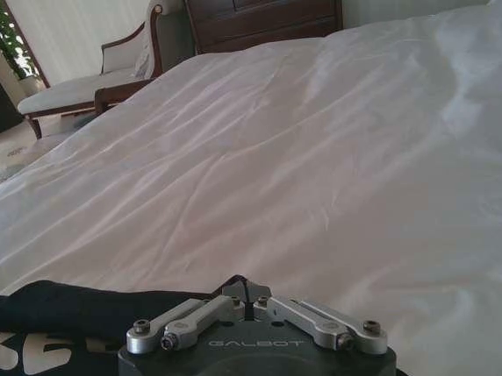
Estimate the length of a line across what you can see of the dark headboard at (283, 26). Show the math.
Actual size ≈ 111.0 cm
Opposite edges: (192, 26), (341, 26)
Size in pixels = 341 − 192 = 149 px
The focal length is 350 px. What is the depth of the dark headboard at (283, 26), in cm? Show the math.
Depth = focal length × actual size / size in pixels = 350 × 111.0 / 149 = 260.7 cm
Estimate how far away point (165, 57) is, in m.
2.683
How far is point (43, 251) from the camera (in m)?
0.459
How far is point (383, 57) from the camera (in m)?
0.778
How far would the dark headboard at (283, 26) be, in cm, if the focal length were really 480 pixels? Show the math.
Depth = focal length × actual size / size in pixels = 480 × 111.0 / 149 = 357.6 cm
